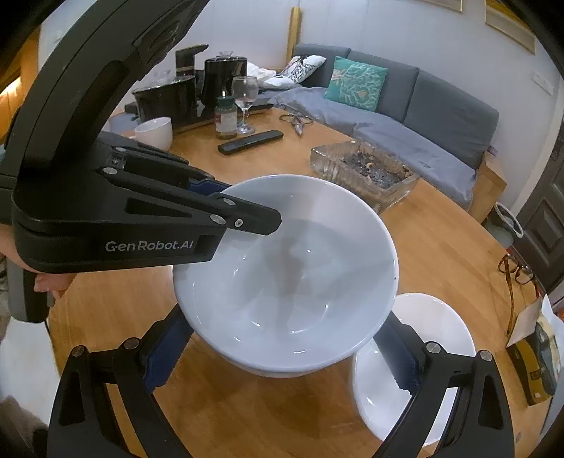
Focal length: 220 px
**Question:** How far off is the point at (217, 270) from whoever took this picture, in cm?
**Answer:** I'd say 12.6 cm.

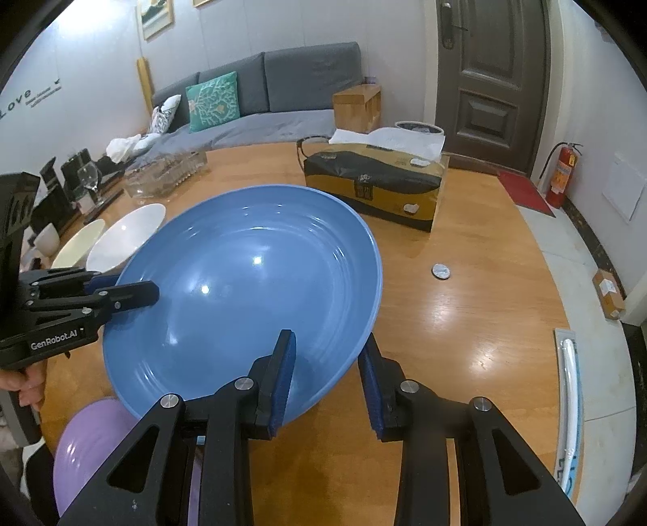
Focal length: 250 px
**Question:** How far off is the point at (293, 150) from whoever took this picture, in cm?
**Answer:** I'd say 46.9 cm.

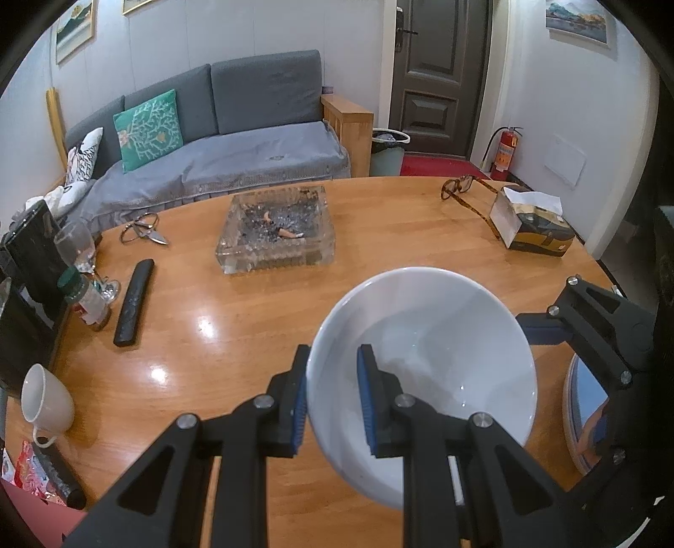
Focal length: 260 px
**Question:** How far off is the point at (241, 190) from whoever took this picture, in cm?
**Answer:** I'd say 84.9 cm.

